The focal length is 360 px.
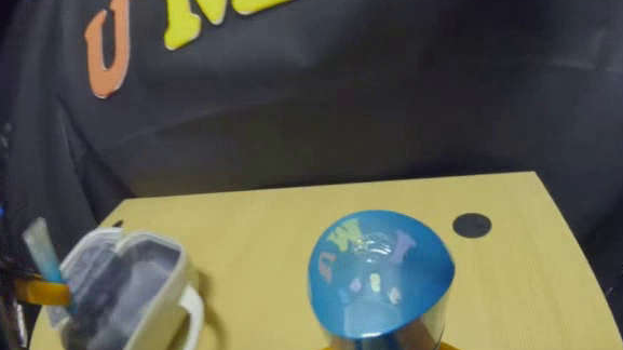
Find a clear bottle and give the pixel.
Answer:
(382,313)

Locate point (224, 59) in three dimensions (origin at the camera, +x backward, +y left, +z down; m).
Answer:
(-0.659, 0.180, -0.259)

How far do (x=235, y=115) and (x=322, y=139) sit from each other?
191 millimetres

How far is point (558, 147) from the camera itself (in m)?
0.563

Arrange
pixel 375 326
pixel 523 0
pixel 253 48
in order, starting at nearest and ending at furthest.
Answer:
pixel 375 326
pixel 523 0
pixel 253 48

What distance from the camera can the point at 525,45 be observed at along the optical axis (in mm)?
494

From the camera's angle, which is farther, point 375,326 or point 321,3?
point 321,3

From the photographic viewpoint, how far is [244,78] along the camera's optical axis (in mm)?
672

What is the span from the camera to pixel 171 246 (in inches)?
18.16

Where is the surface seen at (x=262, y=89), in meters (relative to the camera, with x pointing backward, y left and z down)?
(-0.675, 0.099, -0.191)

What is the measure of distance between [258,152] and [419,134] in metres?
0.336

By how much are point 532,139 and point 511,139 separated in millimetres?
44

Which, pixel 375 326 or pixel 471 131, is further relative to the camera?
pixel 471 131

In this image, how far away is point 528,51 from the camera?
19.53 inches

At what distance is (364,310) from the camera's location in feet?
0.219

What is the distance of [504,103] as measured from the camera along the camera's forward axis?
55.7 cm

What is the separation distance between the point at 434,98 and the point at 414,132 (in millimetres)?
84

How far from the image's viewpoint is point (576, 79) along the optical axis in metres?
0.488
